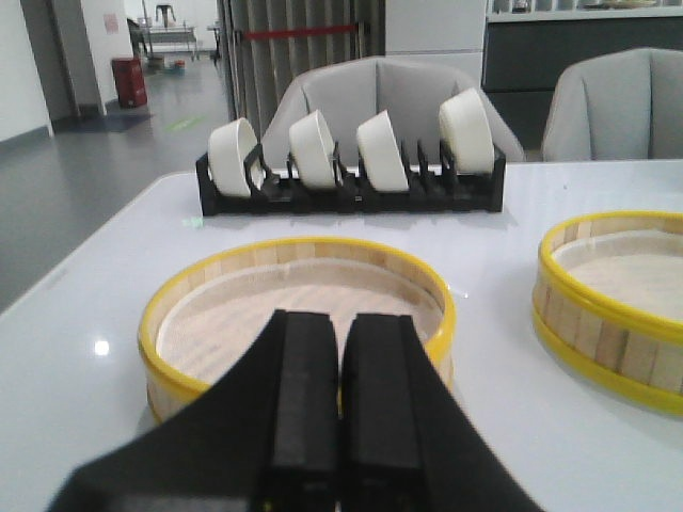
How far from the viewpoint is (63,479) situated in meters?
0.32

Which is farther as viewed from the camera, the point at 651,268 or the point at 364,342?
the point at 651,268

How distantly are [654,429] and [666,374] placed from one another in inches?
1.42

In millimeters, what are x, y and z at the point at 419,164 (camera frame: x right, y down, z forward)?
(116, -101, 784)

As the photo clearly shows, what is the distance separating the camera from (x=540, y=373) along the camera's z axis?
0.40 metres

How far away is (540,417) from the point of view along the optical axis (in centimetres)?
35.4

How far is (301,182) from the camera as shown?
0.72m

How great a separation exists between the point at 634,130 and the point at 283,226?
0.76 m

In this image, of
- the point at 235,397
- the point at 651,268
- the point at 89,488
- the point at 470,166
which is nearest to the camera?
the point at 89,488

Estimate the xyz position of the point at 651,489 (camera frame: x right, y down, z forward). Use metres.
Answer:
(0.177, 0.147, 0.300)

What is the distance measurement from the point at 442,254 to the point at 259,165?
0.33 meters

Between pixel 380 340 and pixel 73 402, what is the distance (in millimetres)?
361

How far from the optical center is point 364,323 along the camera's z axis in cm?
10.9

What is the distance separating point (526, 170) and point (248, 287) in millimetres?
575

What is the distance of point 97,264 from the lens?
1.945 ft

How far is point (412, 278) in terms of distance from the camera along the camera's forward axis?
43.6 centimetres

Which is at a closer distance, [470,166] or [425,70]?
[470,166]

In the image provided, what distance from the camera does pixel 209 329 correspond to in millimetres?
425

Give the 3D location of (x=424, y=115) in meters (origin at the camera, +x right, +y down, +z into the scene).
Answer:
(0.159, -0.227, 1.019)

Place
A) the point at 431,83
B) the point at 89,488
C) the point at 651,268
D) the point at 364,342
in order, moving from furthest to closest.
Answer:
the point at 431,83 → the point at 651,268 → the point at 364,342 → the point at 89,488

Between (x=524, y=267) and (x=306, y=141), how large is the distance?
319 mm

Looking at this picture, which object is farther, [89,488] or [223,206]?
[223,206]

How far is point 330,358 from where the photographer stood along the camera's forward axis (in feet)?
0.32
